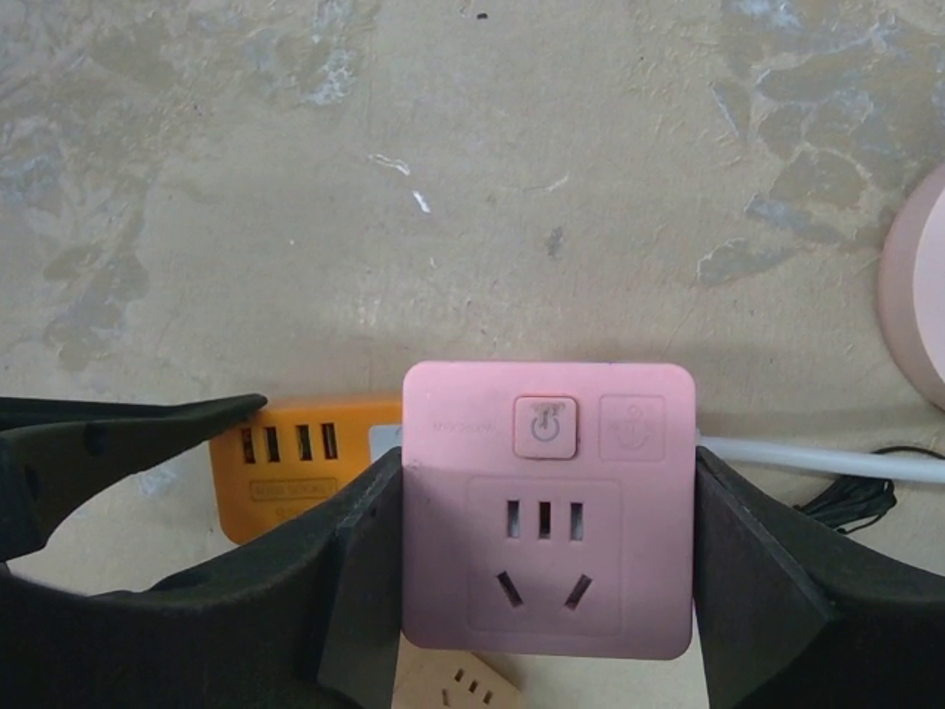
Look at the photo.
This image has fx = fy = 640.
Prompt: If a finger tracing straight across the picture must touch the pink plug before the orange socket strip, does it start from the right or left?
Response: right

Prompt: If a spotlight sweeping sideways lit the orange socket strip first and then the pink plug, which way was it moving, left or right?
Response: right

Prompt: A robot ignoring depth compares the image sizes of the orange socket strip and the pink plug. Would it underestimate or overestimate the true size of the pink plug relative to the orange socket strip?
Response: overestimate

